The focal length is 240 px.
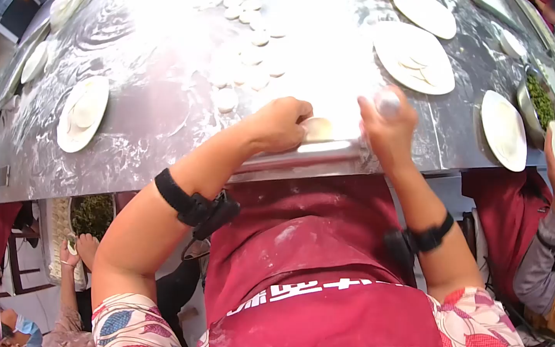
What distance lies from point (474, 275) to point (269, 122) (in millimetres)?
367

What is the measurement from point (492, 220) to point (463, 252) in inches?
13.69

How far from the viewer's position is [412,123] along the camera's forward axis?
0.849ft

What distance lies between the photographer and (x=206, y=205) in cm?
24.7

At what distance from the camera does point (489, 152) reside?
1.154ft

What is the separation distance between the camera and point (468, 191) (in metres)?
0.549

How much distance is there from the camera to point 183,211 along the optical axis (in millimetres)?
231

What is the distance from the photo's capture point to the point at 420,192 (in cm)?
27.8

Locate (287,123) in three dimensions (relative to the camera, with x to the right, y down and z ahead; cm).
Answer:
(1.1, -5.9, 27.4)

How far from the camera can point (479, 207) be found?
1.574 ft

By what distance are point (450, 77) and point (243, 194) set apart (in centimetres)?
48.5

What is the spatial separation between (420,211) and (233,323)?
0.274m

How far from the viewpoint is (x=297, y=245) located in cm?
33.1

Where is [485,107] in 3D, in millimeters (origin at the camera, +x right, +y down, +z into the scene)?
(457, -158, 357)

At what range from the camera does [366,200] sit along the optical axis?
0.405 m

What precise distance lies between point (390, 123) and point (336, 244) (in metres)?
0.185

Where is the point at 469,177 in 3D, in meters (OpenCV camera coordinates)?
(0.572, 0.000, 0.539)
